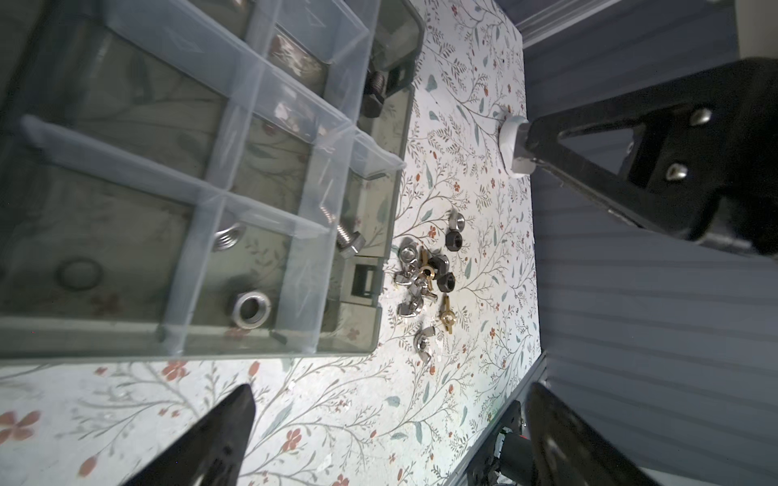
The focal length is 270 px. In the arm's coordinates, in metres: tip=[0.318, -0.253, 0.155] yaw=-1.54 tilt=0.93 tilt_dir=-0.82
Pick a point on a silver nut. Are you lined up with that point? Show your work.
Silver nut: pixel (251, 309)
Going straight down, the gripper lands at: (272, 348)
Offset right in the image ≈ 0.003 m
Offset up in the image ≈ 0.017 m
Image right, in the arm's axes = (cos(yaw), sin(yaw)) = (cos(-1.54), sin(-1.54)) = (0.031, -1.000)
Image up, in the arm's axes = (-sin(yaw), cos(yaw)) = (1.000, 0.031)
Move = offset right · image right + offset up · image up = 0.003 · (0.031, -1.000) + 0.017 · (1.000, 0.031) = (0.017, -0.002) m
New position = tip + move = (0.318, -0.253) + (0.017, -0.002) = (0.335, -0.255) m
Length of the move = √(0.017² + (-0.002)²) = 0.017 m
Lined up (within 0.02 m)? 0.017 < 0.02, so yes
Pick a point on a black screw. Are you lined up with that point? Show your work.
Black screw: pixel (374, 99)
Going straight down, the gripper lands at: (272, 348)
Offset right in the image ≈ 0.094 m
Offset up in the image ≈ 0.190 m
Image right, in the arm's axes = (cos(yaw), sin(yaw)) = (cos(-1.54), sin(-1.54)) = (0.031, -1.000)
Image up, in the arm's axes = (-sin(yaw), cos(yaw)) = (1.000, 0.031)
Move = offset right · image right + offset up · image up = 0.094 · (0.031, -1.000) + 0.190 · (1.000, 0.031) = (0.193, -0.088) m
New position = tip + move = (0.318, -0.253) + (0.193, -0.088) = (0.511, -0.341) m
Length of the move = √(0.193² + (-0.088)²) = 0.212 m
Lined up (within 0.02 m)? 0.212 ≥ 0.02, so no
